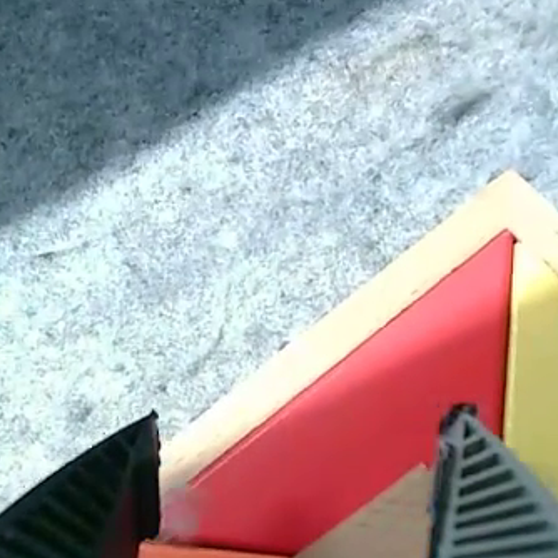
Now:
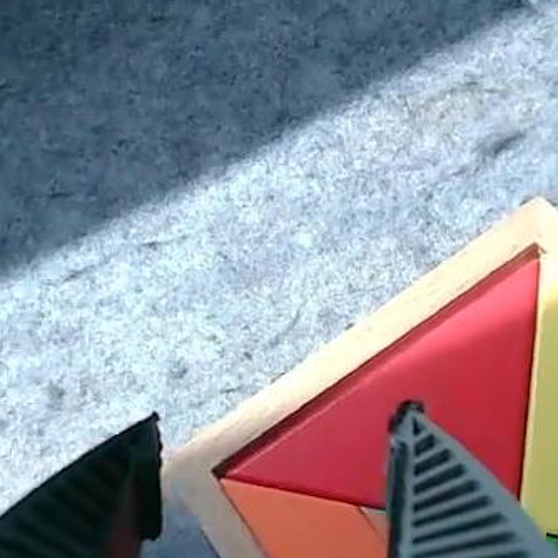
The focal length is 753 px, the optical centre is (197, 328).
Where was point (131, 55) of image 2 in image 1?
[23, 28]
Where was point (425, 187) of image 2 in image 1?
[372, 167]
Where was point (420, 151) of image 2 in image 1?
[365, 122]
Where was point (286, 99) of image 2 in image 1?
[205, 69]
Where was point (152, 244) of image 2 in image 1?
[48, 255]
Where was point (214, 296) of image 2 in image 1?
[122, 316]
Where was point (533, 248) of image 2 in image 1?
[504, 235]
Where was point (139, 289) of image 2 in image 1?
[32, 312]
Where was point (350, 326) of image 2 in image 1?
[283, 345]
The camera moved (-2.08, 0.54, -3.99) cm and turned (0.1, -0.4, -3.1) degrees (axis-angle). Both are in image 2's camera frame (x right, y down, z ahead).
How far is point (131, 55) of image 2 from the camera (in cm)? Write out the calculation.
Match in image 1: (23, 28)
Lens distortion: small
Corrected for the turn = (23, 28) rotated by (-0.1, 0.4, 3.1) degrees = (45, 21)
Parallax in x = 45 - 131 = -86 px
Pixels from centre = 45 - 197 = -152 px
Depth = (focal length * move right - pixels from centre * move ahead) / parallax = (753 * (-2.08) - (-152) * (-3.99)) / (-86) = (-1566.24 - 606.48) / (-86) = -2172.72 / (-86) = 25.3 cm
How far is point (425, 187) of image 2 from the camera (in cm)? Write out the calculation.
Match in image 1: (372, 167)
Lens distortion: small
Corrected for the turn = (372, 167) rotated by (-0.1, 0.4, 3.1) degrees = (386, 178)
Parallax in x = 386 - 425 = -39 px
Pixels from centre = 386 - 197 = 189 px
Depth = (focal length * move right - pixels from centre * move ahead) / parallax = (753 * (-2.08) - 189 * (-3.99)) / (-39) = (-1566.24 - (-754.11)) / (-39) = -812.13 / (-39) = 20.8 cm
